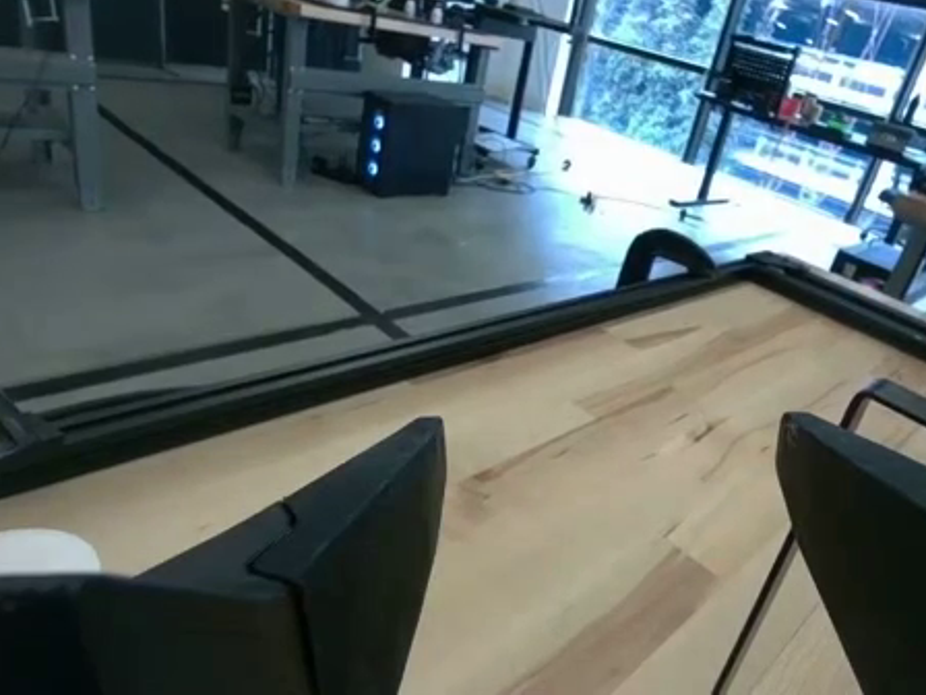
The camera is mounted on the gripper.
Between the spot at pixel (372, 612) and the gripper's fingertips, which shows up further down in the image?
the spot at pixel (372, 612)
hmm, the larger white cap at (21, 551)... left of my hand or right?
left
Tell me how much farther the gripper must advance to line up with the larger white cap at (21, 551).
6.1 cm
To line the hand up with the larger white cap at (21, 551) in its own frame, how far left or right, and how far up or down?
16.3 cm left / 7.0 cm down
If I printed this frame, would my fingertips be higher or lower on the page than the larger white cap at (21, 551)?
higher
